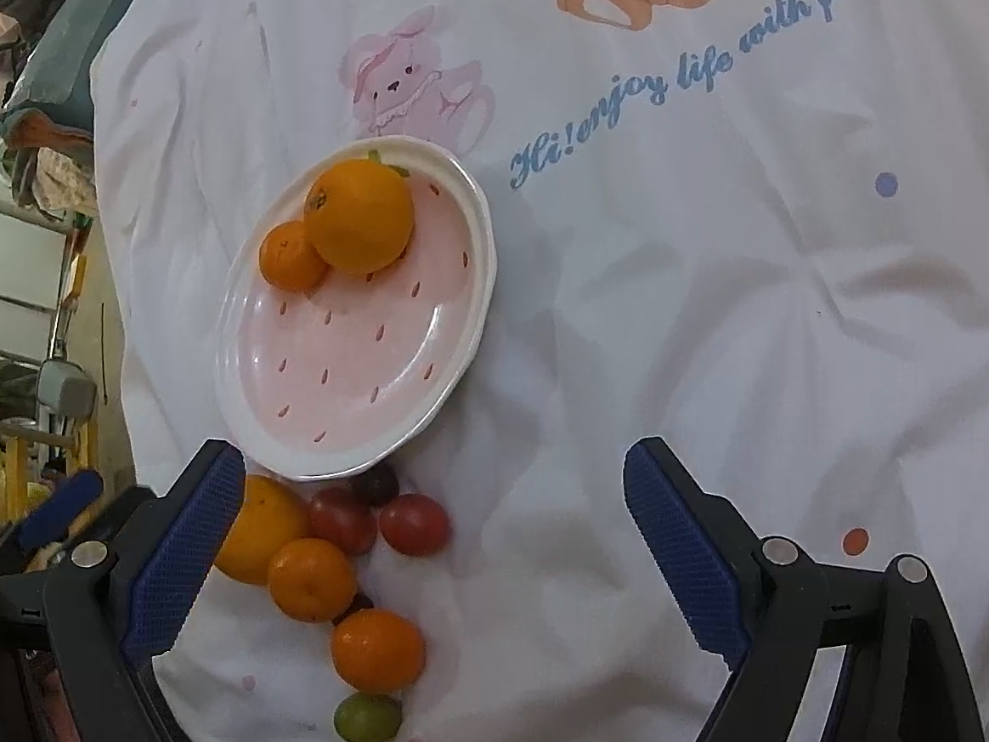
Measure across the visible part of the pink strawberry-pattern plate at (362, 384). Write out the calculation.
Actual size ≈ 19.4 cm
Edges: (259, 464), (449, 152)
Size in pixels = sqrt((449 - 259)^2 + (464 - 152)^2) = 365 px
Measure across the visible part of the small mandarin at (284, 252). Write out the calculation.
Actual size ≈ 4.5 cm
Edges: (271, 230), (308, 293)
Size in pixels = sqrt((308 - 271)^2 + (293 - 230)^2) = 73 px
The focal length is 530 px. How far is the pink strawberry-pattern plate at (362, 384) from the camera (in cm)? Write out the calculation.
Depth = focal length * actual size / size in pixels = 530 * 19.4 / 365 = 28.2 cm
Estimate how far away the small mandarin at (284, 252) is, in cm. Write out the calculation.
Depth = focal length * actual size / size in pixels = 530 * 4.5 / 73 = 32.7 cm
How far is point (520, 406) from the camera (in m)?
0.219
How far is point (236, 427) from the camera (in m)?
0.283
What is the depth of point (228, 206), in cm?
38.2
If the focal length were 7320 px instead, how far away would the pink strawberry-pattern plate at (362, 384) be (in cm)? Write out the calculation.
Depth = focal length * actual size / size in pixels = 7320 * 19.4 / 365 = 389.1 cm
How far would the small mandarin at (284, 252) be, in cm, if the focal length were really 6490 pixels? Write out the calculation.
Depth = focal length * actual size / size in pixels = 6490 * 4.5 / 73 = 400.1 cm
